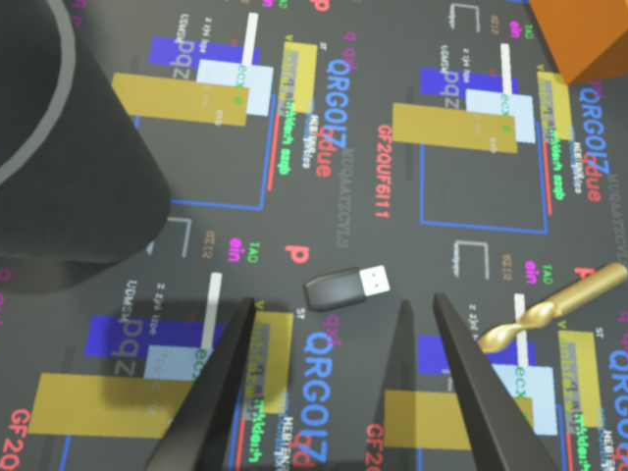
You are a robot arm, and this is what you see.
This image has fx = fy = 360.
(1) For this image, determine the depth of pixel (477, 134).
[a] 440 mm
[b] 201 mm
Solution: [b] 201 mm
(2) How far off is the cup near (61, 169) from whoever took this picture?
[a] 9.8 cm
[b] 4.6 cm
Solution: [a] 9.8 cm
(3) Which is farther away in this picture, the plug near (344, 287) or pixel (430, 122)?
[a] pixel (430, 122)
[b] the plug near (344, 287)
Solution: [a] pixel (430, 122)
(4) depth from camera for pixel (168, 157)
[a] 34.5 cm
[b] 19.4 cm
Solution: [b] 19.4 cm
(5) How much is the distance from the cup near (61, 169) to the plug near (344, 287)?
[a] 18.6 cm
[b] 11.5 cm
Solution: [b] 11.5 cm
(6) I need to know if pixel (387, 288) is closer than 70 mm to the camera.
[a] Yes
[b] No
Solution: [b] No
